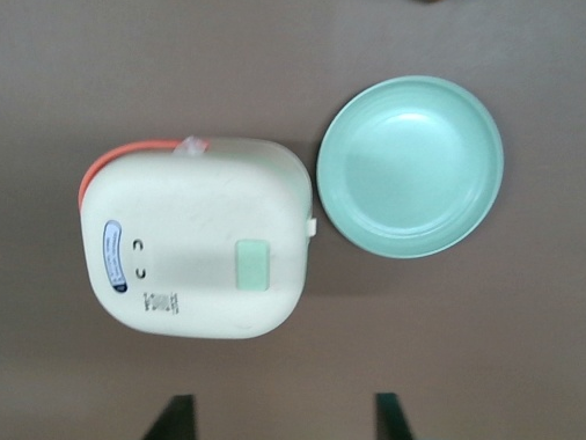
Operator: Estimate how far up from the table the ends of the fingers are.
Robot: 39 centimetres
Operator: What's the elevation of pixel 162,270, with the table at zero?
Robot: 19 centimetres
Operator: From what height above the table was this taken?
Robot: 52 centimetres
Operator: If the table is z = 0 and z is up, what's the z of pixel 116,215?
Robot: 19 centimetres
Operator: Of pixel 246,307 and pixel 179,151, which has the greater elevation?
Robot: Pixel 246,307
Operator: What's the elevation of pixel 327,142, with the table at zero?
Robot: 2 centimetres
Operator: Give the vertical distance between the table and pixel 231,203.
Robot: 18 centimetres
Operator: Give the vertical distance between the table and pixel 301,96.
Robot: 0 centimetres
